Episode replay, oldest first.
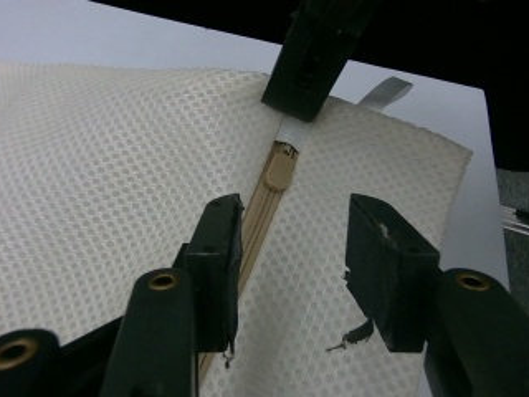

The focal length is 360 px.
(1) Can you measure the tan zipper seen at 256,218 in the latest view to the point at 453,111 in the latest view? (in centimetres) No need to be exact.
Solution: It's about 20 cm.
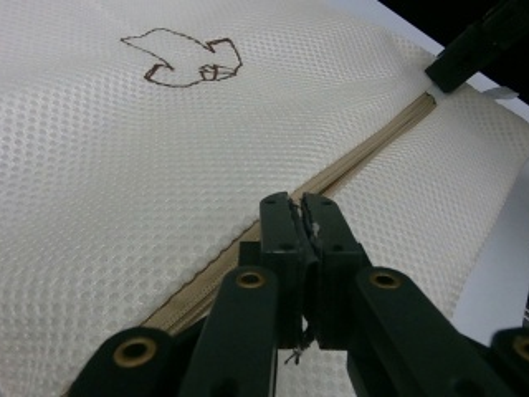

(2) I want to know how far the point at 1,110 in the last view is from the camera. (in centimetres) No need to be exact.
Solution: The camera is 16 cm from the point at 1,110 in the last view.
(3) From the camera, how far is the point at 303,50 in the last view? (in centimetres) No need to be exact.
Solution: Roughly 25 cm.
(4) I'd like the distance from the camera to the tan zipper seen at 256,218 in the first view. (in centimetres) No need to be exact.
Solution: The depth is 15 cm.
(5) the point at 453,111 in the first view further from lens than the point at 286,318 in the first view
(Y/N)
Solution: Y
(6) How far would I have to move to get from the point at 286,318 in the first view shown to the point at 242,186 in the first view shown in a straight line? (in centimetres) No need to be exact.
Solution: My estimate is 6 cm.
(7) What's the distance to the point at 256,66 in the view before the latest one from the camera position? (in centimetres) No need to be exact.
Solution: About 28 cm.
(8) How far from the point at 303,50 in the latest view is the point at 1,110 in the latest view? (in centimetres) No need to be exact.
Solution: About 18 cm.
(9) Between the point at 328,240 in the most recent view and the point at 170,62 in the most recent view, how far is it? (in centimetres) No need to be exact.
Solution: approx 19 cm
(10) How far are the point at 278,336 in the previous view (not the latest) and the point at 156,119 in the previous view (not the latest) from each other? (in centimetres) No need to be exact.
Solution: Roughly 11 cm in a straight line.
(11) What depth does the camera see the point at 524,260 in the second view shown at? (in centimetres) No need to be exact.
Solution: Somewhere near 25 cm.
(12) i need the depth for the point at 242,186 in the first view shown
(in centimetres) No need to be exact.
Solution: About 16 cm from the camera.
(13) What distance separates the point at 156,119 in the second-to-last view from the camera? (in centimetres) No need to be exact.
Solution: It's 17 cm away.
